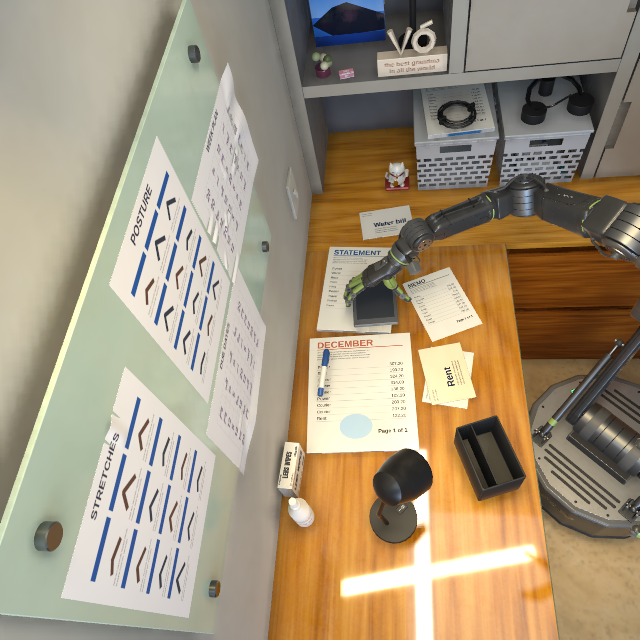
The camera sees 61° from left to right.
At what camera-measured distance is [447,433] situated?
135.3 centimetres

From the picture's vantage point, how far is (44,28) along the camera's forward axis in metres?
0.485

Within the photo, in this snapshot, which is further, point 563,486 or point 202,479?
point 563,486

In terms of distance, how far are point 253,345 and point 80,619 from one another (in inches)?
23.00

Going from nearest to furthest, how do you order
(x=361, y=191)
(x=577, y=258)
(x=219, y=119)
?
1. (x=219, y=119)
2. (x=577, y=258)
3. (x=361, y=191)

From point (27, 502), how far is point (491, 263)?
1417 millimetres

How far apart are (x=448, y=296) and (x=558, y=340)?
0.774 meters

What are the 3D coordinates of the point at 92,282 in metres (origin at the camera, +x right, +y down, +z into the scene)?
(-0.208, -0.034, 0.499)

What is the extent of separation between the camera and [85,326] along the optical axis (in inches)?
19.16

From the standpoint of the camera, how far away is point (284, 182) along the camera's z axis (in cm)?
143.0

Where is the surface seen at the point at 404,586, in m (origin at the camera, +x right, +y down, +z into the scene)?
(0.184, 0.582, 1.193)

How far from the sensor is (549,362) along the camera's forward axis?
2223 mm

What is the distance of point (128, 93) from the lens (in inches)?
24.84

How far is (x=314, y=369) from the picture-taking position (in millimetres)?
1492

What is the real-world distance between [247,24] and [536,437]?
4.923ft

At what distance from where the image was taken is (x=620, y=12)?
1.265 m

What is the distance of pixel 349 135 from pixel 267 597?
150.6 centimetres

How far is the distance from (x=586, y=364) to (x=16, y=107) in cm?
221.7

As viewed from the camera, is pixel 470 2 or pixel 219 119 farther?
pixel 470 2

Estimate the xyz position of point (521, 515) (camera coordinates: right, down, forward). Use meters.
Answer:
(0.454, 0.440, 1.232)

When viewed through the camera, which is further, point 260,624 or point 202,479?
point 260,624

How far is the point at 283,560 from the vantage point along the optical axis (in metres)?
1.258

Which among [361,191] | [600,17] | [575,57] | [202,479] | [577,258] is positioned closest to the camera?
[202,479]
